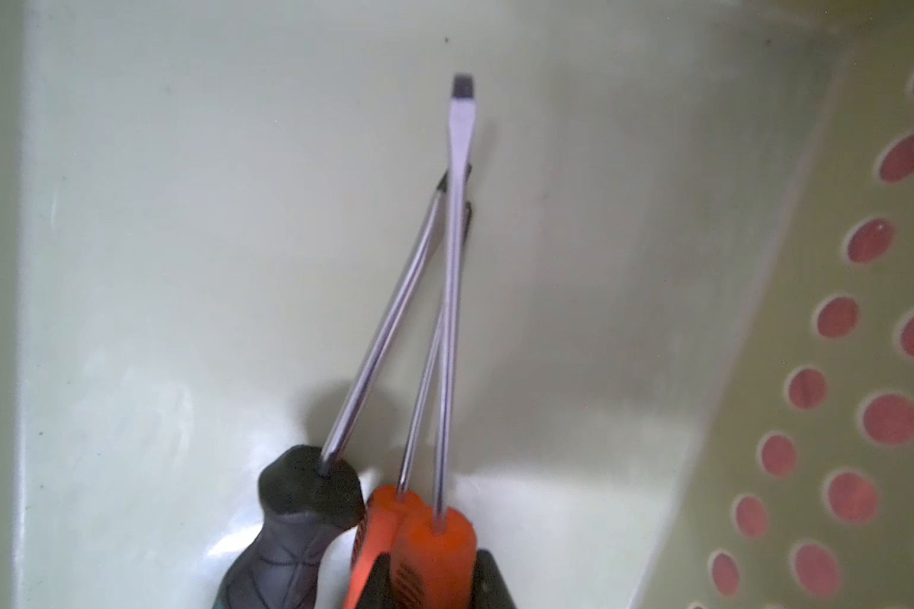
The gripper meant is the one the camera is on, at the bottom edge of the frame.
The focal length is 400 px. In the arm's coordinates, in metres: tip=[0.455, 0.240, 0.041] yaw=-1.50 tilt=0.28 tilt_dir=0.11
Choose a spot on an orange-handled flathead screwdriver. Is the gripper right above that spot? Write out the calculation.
Orange-handled flathead screwdriver: at (432, 591)
Going straight down, the gripper lands at: (442, 578)
Gap right in the picture ≈ -0.001 m
Gap up in the picture ≈ 0.011 m (as if seen from straight overhead; perspective puts the point's pixel below the landing spot)
Picture right, in the arm's axes = (cos(yaw), sin(yaw)) = (cos(-1.50), sin(-1.50)) = (0.071, -0.997)
Picture up, in the arm's axes = (-sin(yaw), cos(yaw)) = (0.997, 0.071)
Move = gap right × picture right + gap up × picture up = -0.001 × (0.071, -0.997) + 0.011 × (0.997, 0.071) = (0.011, 0.002) m
Goal = tip + move = (0.455, 0.240) + (0.011, 0.002) = (0.466, 0.242) m
Distance to move = √(0.011² + 0.002²) = 0.011 m
Lined up (within 0.02 m)? 0.011 < 0.02, so yes
